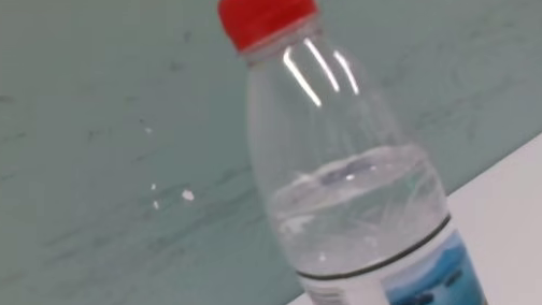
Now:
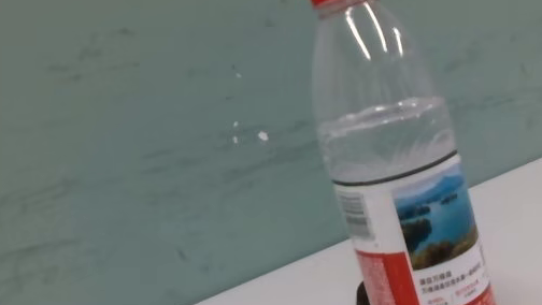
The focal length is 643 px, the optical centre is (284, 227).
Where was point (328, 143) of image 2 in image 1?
[286, 227]
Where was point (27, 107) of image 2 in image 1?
out of view
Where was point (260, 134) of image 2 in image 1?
[185, 194]
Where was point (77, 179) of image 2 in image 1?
out of view
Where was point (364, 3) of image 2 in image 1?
[304, 41]
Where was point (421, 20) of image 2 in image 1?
[342, 42]
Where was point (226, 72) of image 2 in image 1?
[133, 129]
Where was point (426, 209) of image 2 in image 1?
[428, 298]
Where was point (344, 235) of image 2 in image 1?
[297, 290]
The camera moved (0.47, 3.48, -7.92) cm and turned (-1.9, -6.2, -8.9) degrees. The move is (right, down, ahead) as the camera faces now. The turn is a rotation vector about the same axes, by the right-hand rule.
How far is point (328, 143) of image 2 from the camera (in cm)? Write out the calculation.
Same point in image 1: (286, 227)
Lens distortion: small
Corrected for the turn = (286, 227) rotated by (1.9, 6.2, 8.9) degrees = (357, 211)
Parallax in y = 211 − 143 = 68 px
Pixels from centre = 211 − 227 = -16 px
Depth = (focal length × move down − pixels from centre × move ahead) / parallax = (643 × 3.48 − (-16) × (-7.92)) / 68 = (2237.64 − 126.72) / 68 = 2110.92 / 68 = 31.0 cm
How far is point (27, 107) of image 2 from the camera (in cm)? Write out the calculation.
Same point in image 1: out of view, so can't triangulate
Depth ≈ 51.4 cm
